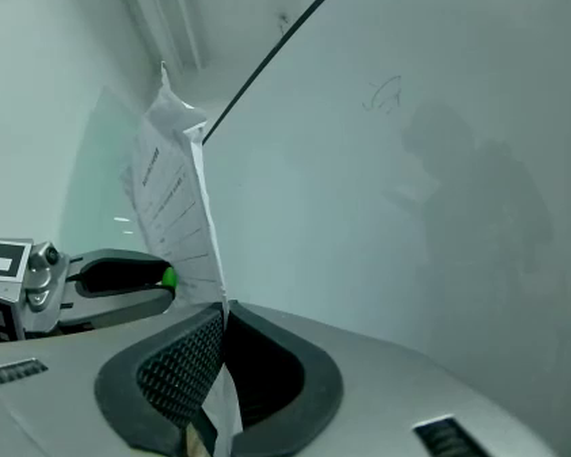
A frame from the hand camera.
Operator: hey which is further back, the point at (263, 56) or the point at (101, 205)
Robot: the point at (263, 56)
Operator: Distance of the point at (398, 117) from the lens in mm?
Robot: 179 millimetres
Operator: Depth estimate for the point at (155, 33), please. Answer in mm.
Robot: 1105 millimetres
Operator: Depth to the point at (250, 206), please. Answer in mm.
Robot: 366 millimetres
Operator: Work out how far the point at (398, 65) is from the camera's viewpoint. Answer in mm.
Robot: 170 millimetres
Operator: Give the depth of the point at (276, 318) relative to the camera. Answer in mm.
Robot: 95 millimetres
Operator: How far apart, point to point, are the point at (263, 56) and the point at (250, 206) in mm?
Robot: 2438 millimetres
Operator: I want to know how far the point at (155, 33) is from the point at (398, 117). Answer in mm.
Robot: 2283 millimetres
